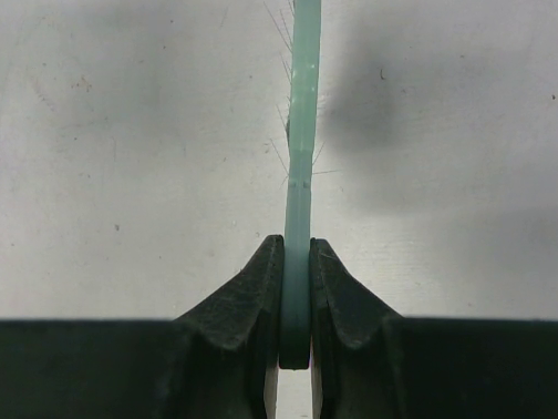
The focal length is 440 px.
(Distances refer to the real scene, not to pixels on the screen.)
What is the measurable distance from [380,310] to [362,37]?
0.852 feet

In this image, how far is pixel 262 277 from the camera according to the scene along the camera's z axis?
10.5 cm

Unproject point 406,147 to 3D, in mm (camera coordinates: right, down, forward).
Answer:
(90, -43, 300)

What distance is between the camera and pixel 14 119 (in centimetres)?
41.1

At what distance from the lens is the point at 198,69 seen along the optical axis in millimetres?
344

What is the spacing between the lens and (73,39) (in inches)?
14.90

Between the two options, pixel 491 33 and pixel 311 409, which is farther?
pixel 311 409

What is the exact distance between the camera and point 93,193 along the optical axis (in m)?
0.393

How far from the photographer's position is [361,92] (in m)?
0.305

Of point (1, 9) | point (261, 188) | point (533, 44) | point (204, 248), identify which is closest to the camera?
point (533, 44)

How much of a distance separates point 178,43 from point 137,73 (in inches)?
1.75

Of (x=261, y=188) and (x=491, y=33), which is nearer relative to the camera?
(x=491, y=33)

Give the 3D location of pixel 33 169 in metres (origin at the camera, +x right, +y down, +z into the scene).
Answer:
(-0.225, -0.037, 0.411)

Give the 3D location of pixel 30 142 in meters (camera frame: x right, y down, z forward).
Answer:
(-0.227, -0.062, 0.408)

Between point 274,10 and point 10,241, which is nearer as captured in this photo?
point 274,10

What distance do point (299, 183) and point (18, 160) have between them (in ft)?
1.228

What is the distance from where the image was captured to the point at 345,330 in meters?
0.072

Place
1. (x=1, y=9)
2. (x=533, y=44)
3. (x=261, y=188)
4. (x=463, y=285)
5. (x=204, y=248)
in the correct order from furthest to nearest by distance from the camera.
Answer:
(x=1, y=9) > (x=204, y=248) > (x=261, y=188) > (x=463, y=285) > (x=533, y=44)

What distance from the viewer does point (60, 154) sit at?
39.9 centimetres

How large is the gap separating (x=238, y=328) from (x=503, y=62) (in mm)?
276

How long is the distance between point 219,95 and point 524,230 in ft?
0.792

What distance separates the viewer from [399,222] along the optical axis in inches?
12.15

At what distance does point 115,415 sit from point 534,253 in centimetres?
31.1
